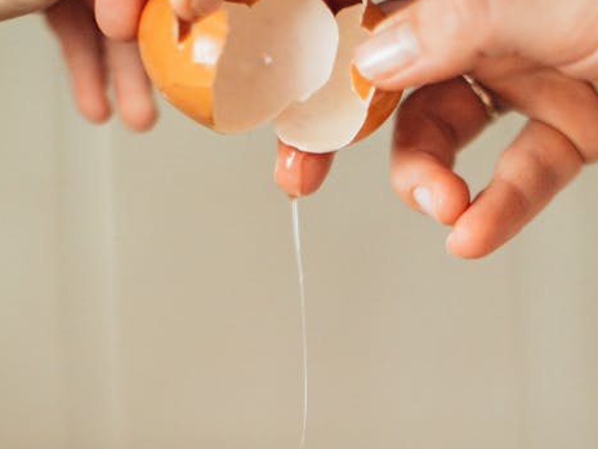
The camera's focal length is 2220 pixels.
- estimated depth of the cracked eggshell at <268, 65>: 51.1 cm
